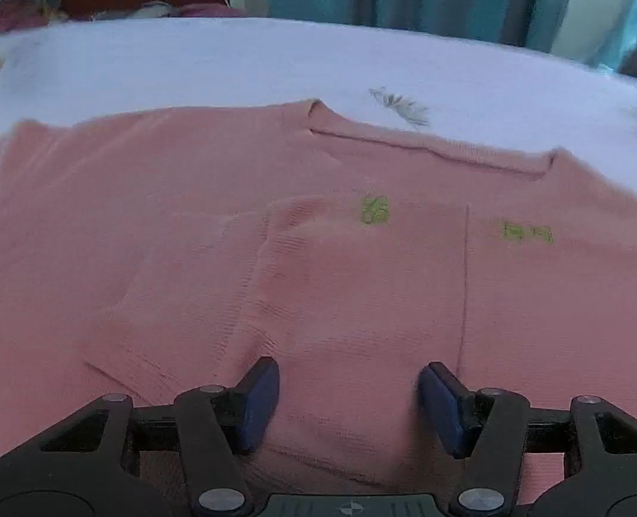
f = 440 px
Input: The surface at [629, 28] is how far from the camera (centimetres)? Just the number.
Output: 86.0
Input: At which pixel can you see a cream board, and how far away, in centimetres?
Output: No cream board visible
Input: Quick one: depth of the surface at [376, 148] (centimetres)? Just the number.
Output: 25.6
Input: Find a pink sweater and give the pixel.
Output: [351, 283]
